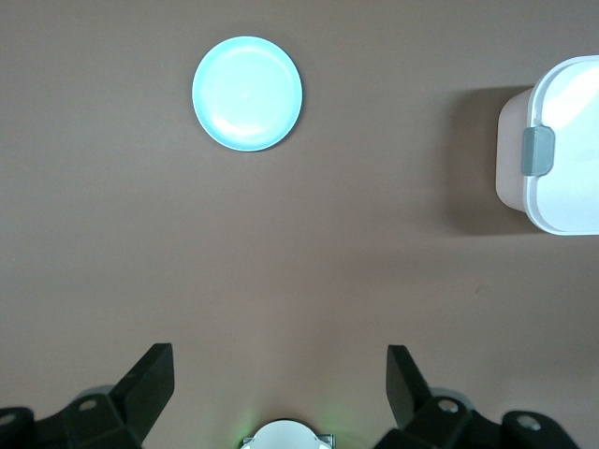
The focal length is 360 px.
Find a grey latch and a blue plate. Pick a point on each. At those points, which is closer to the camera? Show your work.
Grey latch: pixel (539, 137), depth ≈ 48.2 cm
Blue plate: pixel (246, 89), depth ≈ 61.6 cm
Compare the depths: 48.2 < 61.6
Answer: grey latch
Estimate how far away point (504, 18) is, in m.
0.599
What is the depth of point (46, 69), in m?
0.620
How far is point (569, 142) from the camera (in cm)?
48.5
